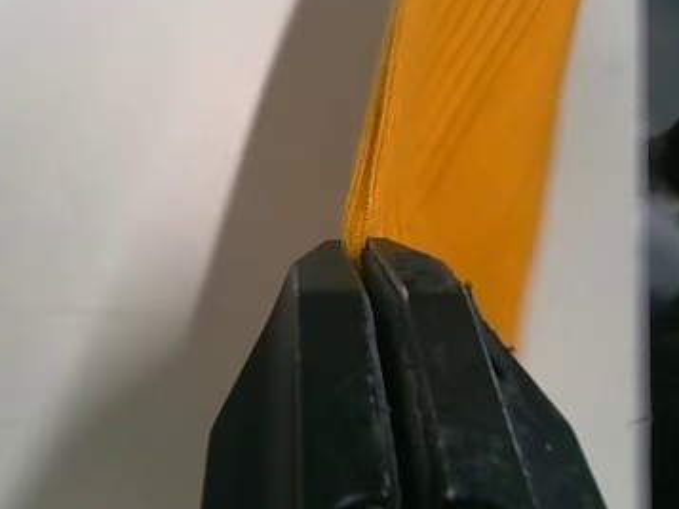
(1) Is the spot at pixel [56, 295] less than 4.8 cm from the camera? Write 1 for yes and 0 for no.
Solution: 0
(2) Which is closer: the spot at pixel [0, 401], the spot at pixel [387, 395]?
Solution: the spot at pixel [387, 395]
(3) Estimate depth: the spot at pixel [86, 99]. Give it in centimeters.
Solution: about 13.6 cm
